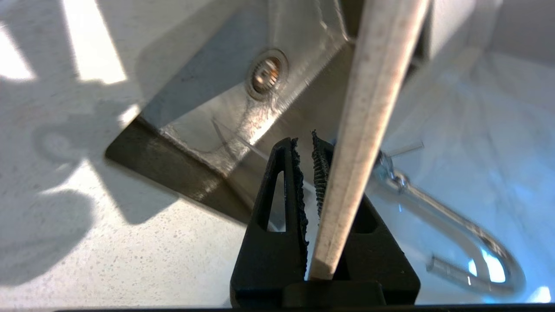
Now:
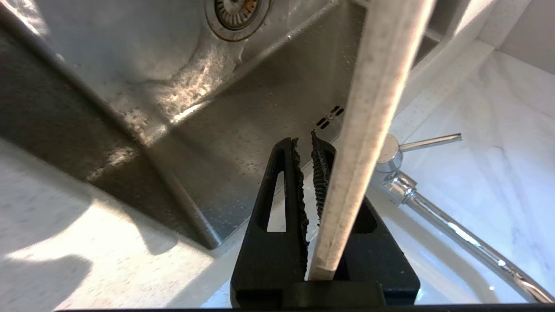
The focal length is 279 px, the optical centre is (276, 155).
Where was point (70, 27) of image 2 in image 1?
[181, 124]
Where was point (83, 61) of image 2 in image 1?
[188, 139]
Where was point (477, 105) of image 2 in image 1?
[469, 103]
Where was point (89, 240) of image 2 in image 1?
[215, 231]
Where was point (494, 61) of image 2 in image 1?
[483, 61]
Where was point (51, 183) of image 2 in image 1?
[202, 209]
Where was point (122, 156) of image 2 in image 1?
[212, 185]
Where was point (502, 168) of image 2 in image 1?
[489, 154]
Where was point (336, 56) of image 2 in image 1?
[342, 92]
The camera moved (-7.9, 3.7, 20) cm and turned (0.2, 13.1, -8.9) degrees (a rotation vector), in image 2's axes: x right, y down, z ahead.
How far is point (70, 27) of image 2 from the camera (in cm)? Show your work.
Match in image 1: (181, 124)
Lens distortion: small
Without the rotation = (181, 124) rotated by (-0.2, -13.1, 8.9) degrees = (110, 100)
Parallax in y = 100 - 27 = 73 px
Pixels from centre = 100 - 155 = -55 px
Depth = (focal length * move down - pixels from centre * move ahead) / parallax = (279 * 3.7 - (-55) * 20) / 73 = (1032.3 - (-1100)) / 73 = 2132.3 / 73 = 29.2 cm
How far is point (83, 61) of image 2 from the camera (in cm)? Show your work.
Match in image 1: (188, 139)
Lens distortion: small
Without the rotation = (188, 139) rotated by (-0.2, -13.1, 8.9) degrees = (115, 118)
Parallax in y = 118 - 61 = 57 px
Pixels from centre = 118 - 155 = -37 px
Depth = (focal length * move down - pixels from centre * move ahead) / parallax = (279 * 3.7 - (-37) * 20) / 57 = (1032.3 - (-740)) / 57 = 1772.3 / 57 = 31.1 cm
